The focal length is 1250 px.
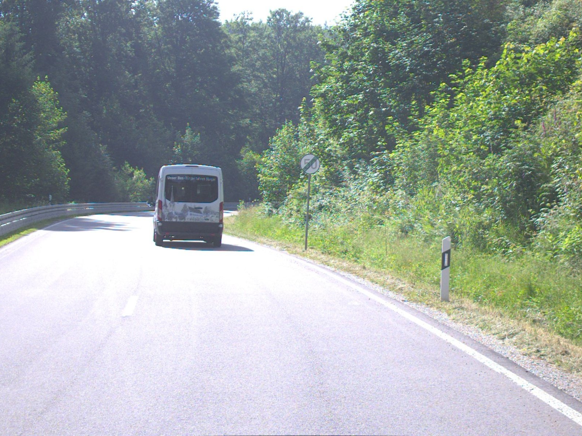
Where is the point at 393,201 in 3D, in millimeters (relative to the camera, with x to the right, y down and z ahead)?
(3285, -532, 39782)

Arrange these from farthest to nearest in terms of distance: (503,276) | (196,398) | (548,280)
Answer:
(503,276)
(548,280)
(196,398)

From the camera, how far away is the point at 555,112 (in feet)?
95.4

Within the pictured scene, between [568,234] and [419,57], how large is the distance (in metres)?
25.0

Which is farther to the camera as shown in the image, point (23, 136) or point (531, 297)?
point (23, 136)

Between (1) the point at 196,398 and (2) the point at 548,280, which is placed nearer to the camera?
(1) the point at 196,398

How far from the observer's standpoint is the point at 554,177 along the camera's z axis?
83.3 feet

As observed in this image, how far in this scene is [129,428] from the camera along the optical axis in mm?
8232

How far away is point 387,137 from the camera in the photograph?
159 ft

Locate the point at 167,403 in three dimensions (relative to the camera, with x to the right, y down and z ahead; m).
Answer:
(-0.92, 1.37, 9.29)

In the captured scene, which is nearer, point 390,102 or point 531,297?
point 531,297

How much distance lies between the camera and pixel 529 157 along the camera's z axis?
93.4 feet

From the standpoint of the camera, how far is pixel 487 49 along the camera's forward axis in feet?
158

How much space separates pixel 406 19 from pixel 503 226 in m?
24.6

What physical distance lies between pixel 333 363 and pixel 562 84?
2047 cm

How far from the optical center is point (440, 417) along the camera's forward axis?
873 centimetres

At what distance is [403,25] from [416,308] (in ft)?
100

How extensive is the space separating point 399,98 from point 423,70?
3513 millimetres

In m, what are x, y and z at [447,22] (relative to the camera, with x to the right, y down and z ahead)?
(6.07, -7.56, 48.42)

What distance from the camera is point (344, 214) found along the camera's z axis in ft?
151

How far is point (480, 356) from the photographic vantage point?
478 inches

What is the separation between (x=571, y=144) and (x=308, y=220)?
25.2 metres

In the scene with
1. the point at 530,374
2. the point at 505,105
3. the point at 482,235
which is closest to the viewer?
the point at 530,374
